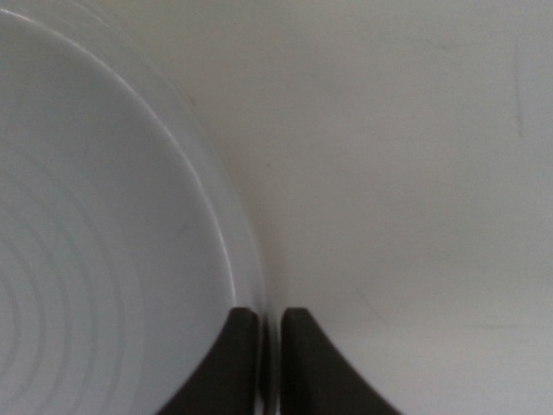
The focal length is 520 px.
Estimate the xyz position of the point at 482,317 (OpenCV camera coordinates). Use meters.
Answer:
(0.045, 0.024, 0.119)

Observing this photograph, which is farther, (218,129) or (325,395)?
(218,129)

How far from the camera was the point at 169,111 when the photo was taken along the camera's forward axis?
11.9cm

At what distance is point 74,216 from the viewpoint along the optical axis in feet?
0.400

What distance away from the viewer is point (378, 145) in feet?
0.389

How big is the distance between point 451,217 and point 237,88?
56 mm

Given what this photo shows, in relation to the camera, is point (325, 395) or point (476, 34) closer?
point (325, 395)

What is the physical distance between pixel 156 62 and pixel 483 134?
75 mm

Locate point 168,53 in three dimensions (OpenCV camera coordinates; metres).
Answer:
(-0.025, -0.036, 0.120)

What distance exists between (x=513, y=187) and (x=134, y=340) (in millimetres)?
93

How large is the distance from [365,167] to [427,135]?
15 millimetres

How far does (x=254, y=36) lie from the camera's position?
118mm

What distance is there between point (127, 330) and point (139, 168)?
1.56 inches

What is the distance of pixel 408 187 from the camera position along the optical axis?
4.68 inches

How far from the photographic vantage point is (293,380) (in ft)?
0.314

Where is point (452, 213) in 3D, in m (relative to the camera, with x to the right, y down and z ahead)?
(0.038, 0.001, 0.119)

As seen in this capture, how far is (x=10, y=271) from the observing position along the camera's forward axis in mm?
126

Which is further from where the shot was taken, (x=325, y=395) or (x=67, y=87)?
(x=67, y=87)

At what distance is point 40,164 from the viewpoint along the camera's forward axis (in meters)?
0.121

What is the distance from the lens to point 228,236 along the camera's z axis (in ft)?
0.396
